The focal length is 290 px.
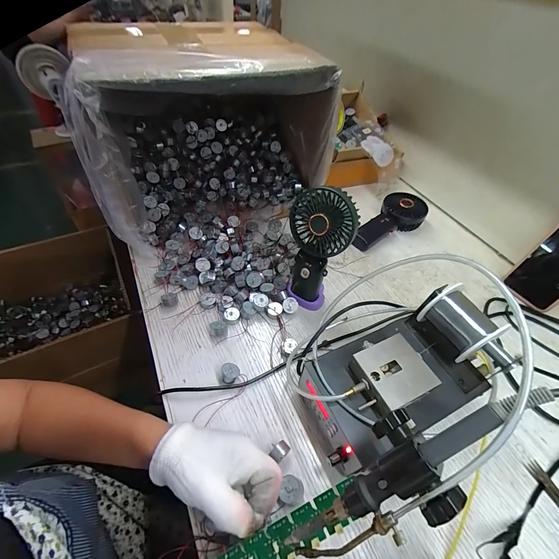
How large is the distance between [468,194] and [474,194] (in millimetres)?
13

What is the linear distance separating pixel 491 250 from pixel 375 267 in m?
0.24

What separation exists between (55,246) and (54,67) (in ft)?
2.49

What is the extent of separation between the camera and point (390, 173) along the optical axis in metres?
0.64

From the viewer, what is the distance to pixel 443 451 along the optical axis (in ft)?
0.62

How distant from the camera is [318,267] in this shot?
15.72 inches

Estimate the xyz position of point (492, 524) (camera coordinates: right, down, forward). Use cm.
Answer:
(21.4, 24.7, 29.3)

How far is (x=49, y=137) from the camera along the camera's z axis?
1150 mm

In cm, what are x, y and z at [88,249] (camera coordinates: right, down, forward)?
(-42.7, -6.7, 65.0)

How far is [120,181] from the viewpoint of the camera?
396 mm

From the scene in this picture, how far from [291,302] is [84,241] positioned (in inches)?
19.78

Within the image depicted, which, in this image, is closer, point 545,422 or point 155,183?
point 545,422

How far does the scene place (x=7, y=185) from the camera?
4.554 feet

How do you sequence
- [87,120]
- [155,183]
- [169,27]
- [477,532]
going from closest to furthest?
[477,532], [87,120], [169,27], [155,183]

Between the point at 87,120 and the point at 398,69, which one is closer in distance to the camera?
the point at 87,120

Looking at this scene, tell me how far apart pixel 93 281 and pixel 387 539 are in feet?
2.38

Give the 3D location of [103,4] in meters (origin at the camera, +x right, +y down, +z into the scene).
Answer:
(-0.648, -1.011, 1.070)

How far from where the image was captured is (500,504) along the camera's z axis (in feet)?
1.00

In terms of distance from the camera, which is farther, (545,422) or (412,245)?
(412,245)

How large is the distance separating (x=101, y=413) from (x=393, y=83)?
0.81 m

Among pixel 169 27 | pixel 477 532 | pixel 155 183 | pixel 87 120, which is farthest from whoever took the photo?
pixel 155 183

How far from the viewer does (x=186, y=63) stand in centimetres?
34.2

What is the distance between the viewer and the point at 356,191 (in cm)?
65.9
